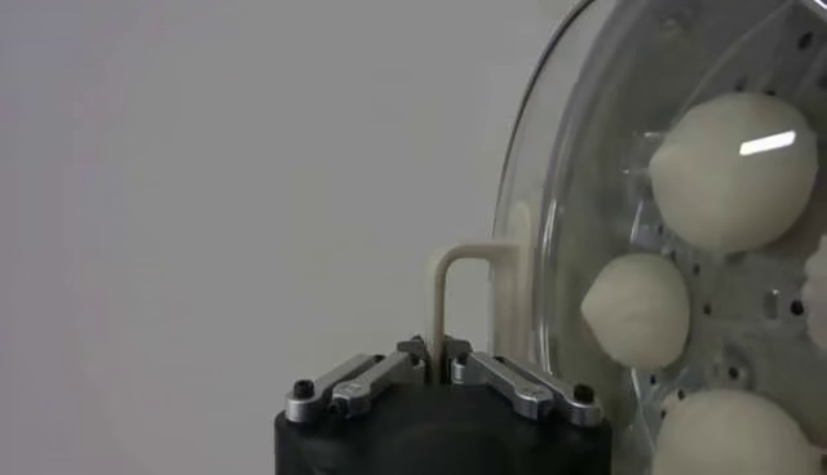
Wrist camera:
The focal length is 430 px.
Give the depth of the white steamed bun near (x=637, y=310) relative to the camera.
0.255 m

